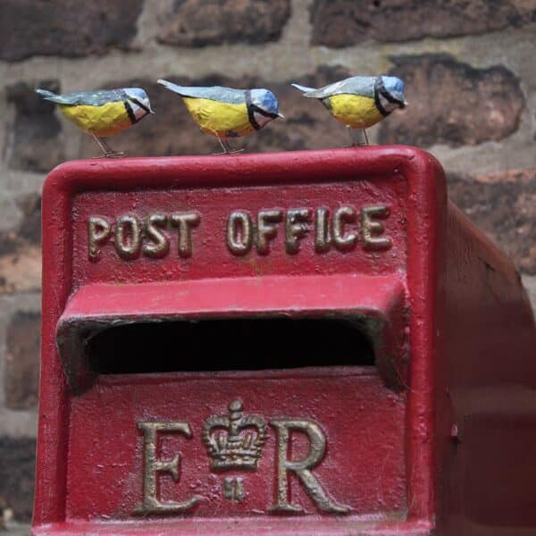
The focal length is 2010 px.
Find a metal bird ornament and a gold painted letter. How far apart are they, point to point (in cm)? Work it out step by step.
Metal bird ornament: pixel (228, 110), depth ≈ 128.8 cm
Gold painted letter: pixel (301, 466), depth ≈ 124.7 cm
Difference in the image plane ≈ 22.9 cm
Depth difference = 128.8 - 124.7 = 4.1 cm
Total distance = sqrt(difference in the image plane^2 + depth difference^2) = sqrt(22.9^2 + 4.1^2) = 23.3 cm
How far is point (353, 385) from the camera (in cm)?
125.1
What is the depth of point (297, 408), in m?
1.256
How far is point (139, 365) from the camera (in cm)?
139.8
